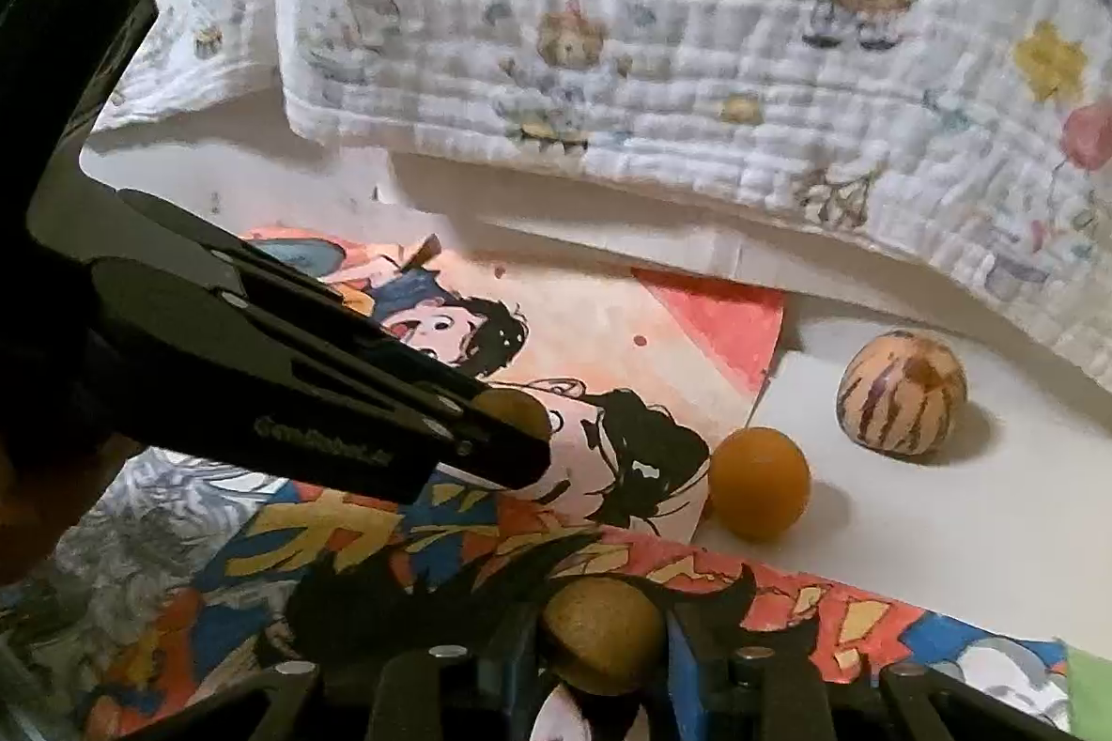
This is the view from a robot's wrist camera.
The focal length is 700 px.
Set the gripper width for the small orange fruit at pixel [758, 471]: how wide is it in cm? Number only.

3.2

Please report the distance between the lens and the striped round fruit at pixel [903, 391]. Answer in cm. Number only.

24.1

